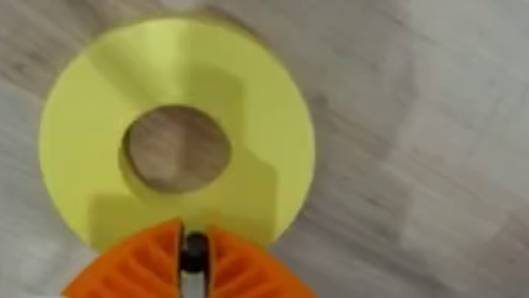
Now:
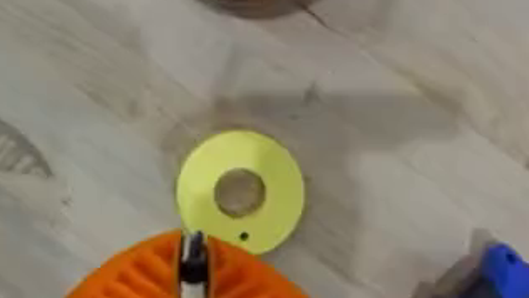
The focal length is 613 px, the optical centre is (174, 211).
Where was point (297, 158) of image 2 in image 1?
[291, 56]
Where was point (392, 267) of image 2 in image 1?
[498, 248]
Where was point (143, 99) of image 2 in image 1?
out of view
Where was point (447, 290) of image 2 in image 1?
out of view
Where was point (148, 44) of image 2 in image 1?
out of view
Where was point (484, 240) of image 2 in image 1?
out of view
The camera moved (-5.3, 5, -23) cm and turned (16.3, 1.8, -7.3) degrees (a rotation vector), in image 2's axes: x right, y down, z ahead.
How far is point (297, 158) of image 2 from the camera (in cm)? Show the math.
In image 1: (291, 56)
Lens distortion: small
Corrected for the turn = (291, 56) rotated by (-16.3, -1.8, 7.3) degrees = (275, 248)
Parallax in y = 248 - 158 = 90 px
Pixels from centre = 248 - 211 = 37 px
Depth = (focal length * move down - pixels from centre * move ahead) / parallax = (613 * 5 - 37 * (-23)) / 90 = (3065 - (-851)) / 90 = 3916 / 90 = 43.5 cm
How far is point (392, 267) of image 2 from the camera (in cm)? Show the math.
In image 1: (498, 248)
Lens distortion: small
Corrected for the turn = (498, 248) rotated by (-16.3, -1.8, 7.3) degrees = (476, 472)
Parallax in y = 472 - 267 = 205 px
Pixels from centre = 472 - 211 = 261 px
Depth = (focal length * move down - pixels from centre * move ahead) / parallax = (613 * 5 - 261 * (-23)) / 205 = (3065 - (-6003)) / 205 = 9068 / 205 = 44.2 cm
